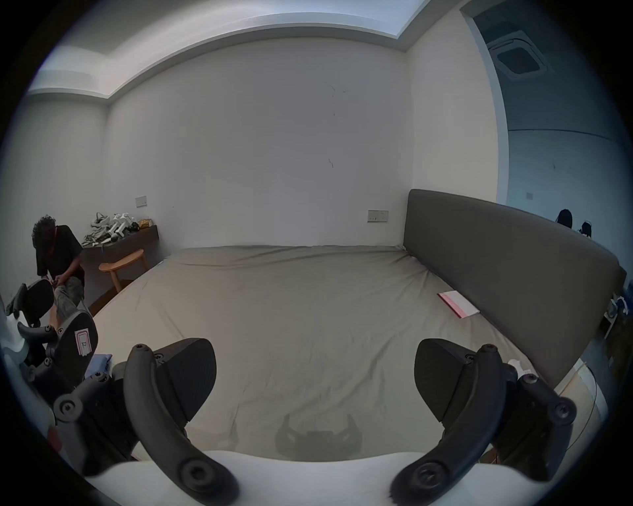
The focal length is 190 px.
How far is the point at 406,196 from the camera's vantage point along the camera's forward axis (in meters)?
1.389

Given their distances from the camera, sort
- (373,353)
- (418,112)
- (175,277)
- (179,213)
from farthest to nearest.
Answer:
(179,213) → (418,112) → (175,277) → (373,353)

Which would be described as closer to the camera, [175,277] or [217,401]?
[217,401]

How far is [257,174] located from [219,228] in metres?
0.545

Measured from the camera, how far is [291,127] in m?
1.164

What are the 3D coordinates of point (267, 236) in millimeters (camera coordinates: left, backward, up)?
(390, -1456, 136)

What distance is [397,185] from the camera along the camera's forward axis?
1.356 meters

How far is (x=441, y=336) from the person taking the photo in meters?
0.572

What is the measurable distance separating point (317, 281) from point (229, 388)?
2.236ft

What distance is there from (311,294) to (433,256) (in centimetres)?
82.7

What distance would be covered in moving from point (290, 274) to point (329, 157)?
88.9 centimetres

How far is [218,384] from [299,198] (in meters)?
1.254

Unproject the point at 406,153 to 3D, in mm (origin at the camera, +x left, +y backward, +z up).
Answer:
(-723, -1260, 805)

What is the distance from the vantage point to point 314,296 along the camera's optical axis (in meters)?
0.863

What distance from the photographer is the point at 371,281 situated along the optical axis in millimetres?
987

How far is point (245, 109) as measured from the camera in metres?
1.076

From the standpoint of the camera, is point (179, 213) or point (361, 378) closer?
point (361, 378)

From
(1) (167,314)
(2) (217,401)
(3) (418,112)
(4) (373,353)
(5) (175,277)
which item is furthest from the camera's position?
(3) (418,112)

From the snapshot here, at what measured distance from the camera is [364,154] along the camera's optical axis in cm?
126.1

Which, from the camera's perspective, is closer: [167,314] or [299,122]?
[167,314]

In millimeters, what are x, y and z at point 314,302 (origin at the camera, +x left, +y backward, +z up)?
(12, -819, -219)

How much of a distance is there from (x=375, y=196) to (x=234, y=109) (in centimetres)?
131.4

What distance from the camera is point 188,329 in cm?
59.2
